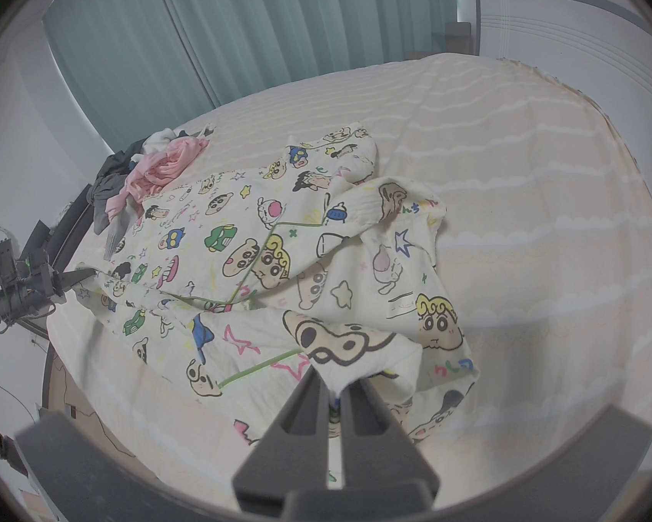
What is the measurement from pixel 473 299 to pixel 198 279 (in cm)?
29.1

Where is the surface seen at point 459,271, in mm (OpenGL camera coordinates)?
(120, -10, -159)

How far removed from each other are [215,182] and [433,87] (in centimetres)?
52.5

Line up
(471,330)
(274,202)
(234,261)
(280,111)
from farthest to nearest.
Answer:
1. (280,111)
2. (274,202)
3. (234,261)
4. (471,330)

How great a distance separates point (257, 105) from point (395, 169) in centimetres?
79.0

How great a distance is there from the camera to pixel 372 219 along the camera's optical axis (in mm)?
169

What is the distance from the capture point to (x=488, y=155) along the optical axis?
0.201 m

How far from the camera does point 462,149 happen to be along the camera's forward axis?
226 millimetres

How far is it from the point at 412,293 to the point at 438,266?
40 millimetres

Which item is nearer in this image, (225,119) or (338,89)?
(338,89)

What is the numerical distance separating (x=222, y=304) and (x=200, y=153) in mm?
556

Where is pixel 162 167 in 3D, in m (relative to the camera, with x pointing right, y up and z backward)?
(-0.442, 0.247, -0.410)

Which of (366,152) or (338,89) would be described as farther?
(338,89)

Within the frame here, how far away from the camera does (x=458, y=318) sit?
0.463 feet

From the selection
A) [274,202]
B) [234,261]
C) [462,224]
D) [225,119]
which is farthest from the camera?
[225,119]

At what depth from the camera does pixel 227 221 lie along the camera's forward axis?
10.44 inches

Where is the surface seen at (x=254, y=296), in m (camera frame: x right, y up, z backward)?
(-0.068, -0.033, -0.182)

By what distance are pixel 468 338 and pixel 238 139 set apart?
24.85 inches

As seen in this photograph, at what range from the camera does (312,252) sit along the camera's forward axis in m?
0.176

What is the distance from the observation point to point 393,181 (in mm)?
161

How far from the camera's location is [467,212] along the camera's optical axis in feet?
0.599

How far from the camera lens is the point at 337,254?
0.179 m

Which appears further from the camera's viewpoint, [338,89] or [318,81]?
[318,81]
